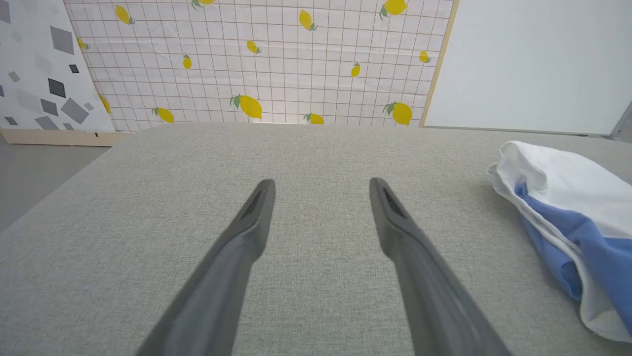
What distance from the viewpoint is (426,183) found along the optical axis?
0.975 feet

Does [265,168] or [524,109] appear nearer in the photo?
[265,168]

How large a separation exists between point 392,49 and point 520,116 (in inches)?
31.19

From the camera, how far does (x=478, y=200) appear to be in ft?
0.896

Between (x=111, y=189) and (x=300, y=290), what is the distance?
0.271m

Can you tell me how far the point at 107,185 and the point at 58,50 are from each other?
91.6cm

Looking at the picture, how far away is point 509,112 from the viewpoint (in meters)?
1.116

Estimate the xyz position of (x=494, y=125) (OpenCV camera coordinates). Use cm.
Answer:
(86.5, -20.8, 114.8)

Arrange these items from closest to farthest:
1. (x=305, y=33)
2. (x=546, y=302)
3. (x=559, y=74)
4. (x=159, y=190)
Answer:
(x=546, y=302) < (x=159, y=190) < (x=305, y=33) < (x=559, y=74)

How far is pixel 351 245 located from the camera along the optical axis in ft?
0.732

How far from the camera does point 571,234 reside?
194 mm

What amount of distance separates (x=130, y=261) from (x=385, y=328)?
22.1 cm

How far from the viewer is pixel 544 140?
0.437 meters

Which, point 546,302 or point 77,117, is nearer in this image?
point 546,302

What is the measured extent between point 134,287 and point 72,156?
1158 mm

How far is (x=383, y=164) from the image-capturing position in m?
0.328

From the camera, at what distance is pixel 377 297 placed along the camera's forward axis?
188mm

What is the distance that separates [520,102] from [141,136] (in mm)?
1434

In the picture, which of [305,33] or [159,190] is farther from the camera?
[305,33]

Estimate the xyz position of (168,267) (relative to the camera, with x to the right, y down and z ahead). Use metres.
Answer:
(-0.128, 0.085, 0.207)

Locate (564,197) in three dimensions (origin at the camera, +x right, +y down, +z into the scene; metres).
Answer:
(0.255, 0.029, 0.237)

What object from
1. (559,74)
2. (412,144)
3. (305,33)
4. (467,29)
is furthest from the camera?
(559,74)

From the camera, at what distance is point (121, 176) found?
0.316 m
